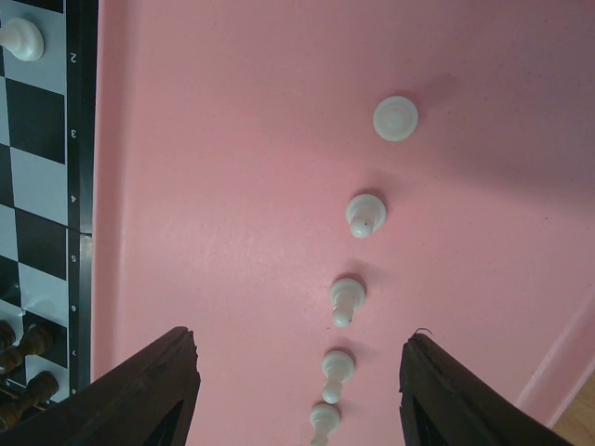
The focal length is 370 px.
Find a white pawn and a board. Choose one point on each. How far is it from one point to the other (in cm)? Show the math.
White pawn: pixel (337, 362), depth ≈ 17.3 cm
Board: pixel (48, 92), depth ≈ 15.7 cm
Gap in the image plane ≈ 17.7 cm
Depth gap = 17.3 - 15.7 = 1.6 cm
Total distance = sqrt(gap in the image plane^2 + depth gap^2) = sqrt(17.7^2 + 1.6^2) = 17.8 cm
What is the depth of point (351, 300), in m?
0.154
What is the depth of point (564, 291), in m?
0.140
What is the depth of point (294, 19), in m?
0.134
